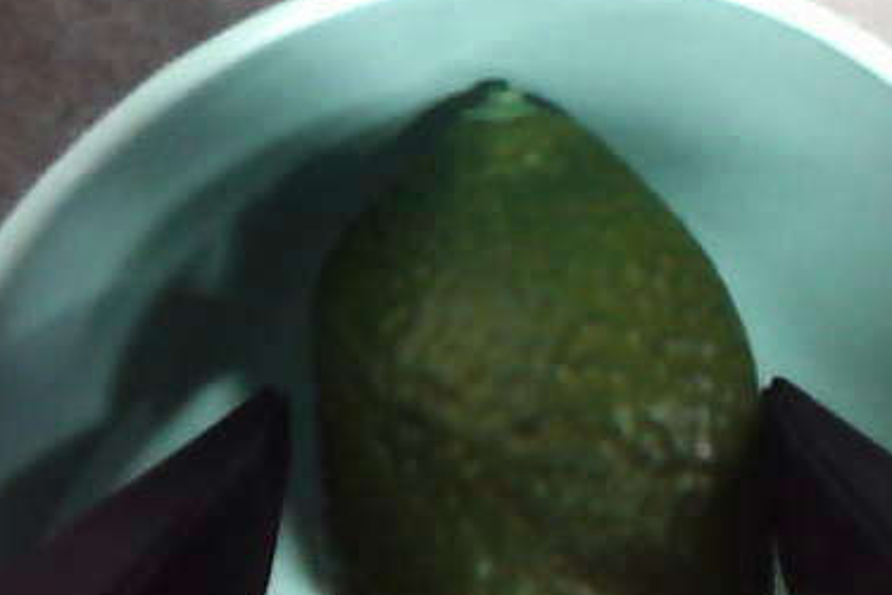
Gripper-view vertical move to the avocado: up
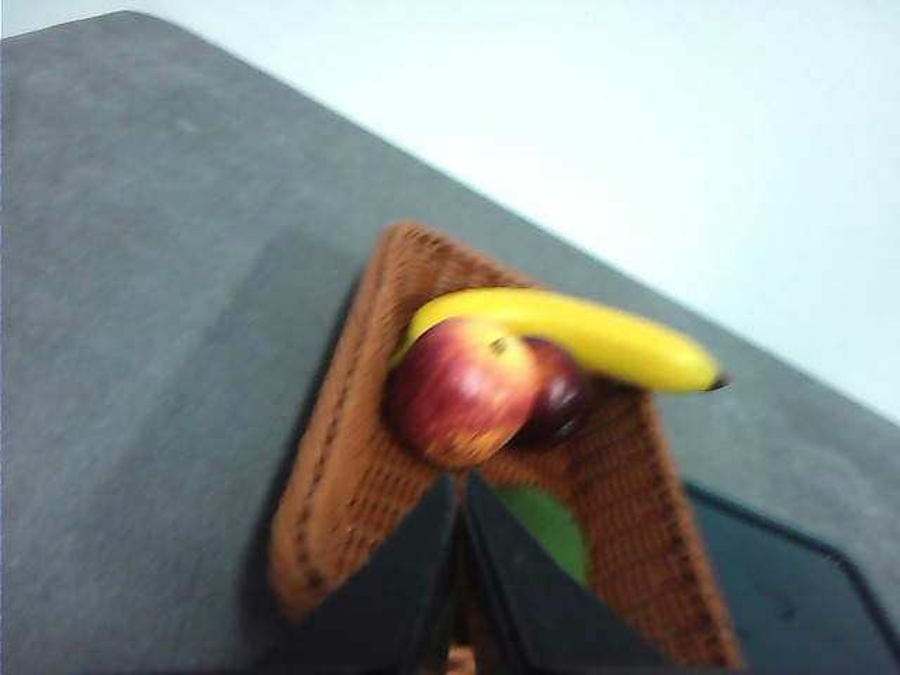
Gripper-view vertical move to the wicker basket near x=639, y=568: down
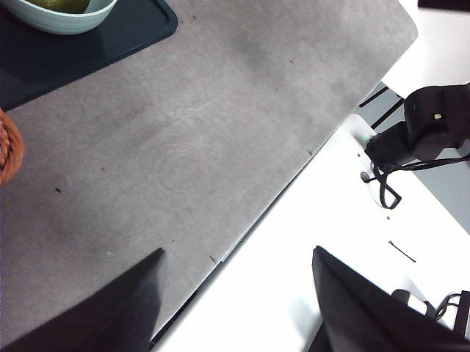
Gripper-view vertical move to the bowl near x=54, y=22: up
